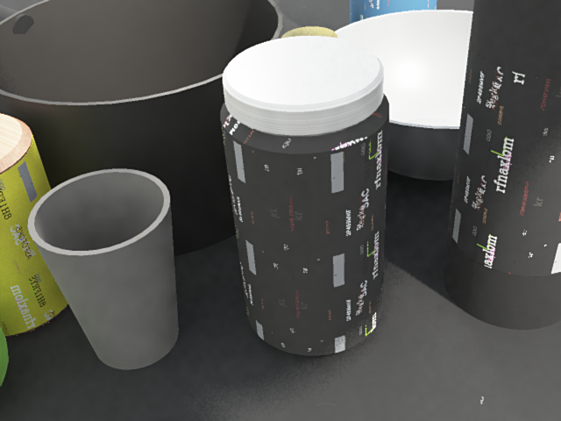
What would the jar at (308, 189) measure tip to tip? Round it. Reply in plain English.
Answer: The maximum extent of the jar at (308, 189) is roughly 16 cm.
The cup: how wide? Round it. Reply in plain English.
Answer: The breadth of the cup is about 6 cm.
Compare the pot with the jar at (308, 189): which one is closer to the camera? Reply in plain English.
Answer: The pot and the jar at (308, 189) differ in depth, and the closer of them is the jar.
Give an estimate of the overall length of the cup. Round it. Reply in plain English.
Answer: The maximum extent of the cup is roughly 10 cm.
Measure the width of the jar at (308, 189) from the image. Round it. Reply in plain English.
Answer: Side to side, the width of the jar at (308, 189) is about 7 cm.
